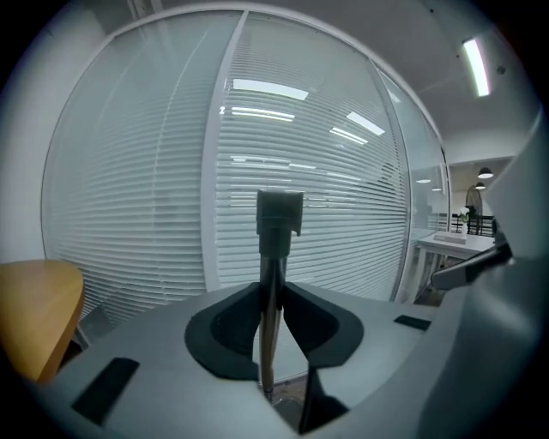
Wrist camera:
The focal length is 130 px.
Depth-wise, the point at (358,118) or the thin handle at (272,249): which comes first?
thin handle at (272,249)
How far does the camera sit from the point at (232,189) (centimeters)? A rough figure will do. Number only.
33
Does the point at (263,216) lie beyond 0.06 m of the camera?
yes
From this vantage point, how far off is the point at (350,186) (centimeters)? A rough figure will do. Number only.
43
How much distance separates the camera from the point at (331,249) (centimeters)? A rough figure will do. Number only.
42
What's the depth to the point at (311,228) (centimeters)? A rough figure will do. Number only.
39
